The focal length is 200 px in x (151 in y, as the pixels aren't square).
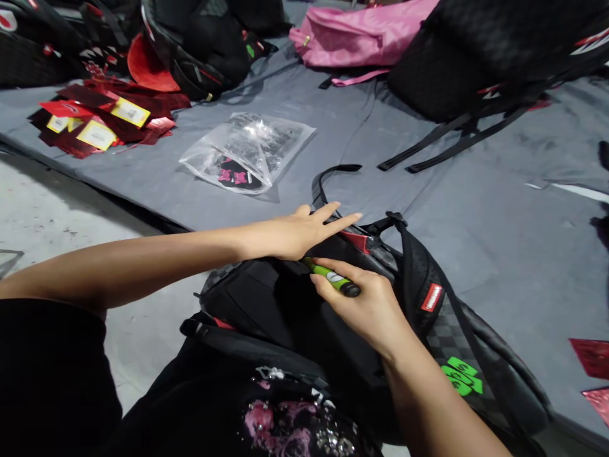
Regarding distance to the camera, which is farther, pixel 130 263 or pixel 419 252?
pixel 419 252

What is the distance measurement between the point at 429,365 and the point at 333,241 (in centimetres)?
18.9

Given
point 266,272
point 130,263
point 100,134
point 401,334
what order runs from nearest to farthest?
point 130,263
point 401,334
point 266,272
point 100,134

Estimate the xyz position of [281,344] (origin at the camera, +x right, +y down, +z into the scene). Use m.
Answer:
(-0.042, 0.278, 0.358)

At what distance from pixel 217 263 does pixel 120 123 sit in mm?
654

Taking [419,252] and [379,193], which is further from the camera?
[379,193]

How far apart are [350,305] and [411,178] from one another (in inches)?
19.59

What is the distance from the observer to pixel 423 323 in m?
0.292

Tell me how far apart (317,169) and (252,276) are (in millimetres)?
389

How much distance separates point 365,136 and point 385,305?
61.0cm

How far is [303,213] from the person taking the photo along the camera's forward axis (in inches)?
11.39

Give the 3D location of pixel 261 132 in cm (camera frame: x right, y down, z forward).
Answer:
(-10.6, -30.9, 47.8)

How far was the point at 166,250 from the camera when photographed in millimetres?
161

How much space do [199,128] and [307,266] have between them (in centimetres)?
62.5

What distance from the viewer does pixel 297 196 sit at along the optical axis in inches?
18.91

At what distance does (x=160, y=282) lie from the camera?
0.537ft

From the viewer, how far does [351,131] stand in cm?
62.7

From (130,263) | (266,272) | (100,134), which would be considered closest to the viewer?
(130,263)

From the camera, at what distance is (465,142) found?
2.218ft

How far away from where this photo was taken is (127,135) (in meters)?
0.470

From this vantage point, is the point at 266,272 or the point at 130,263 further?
the point at 266,272

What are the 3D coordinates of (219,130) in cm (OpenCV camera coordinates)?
(-18.3, -28.4, 40.9)

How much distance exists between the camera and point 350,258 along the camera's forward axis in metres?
0.317
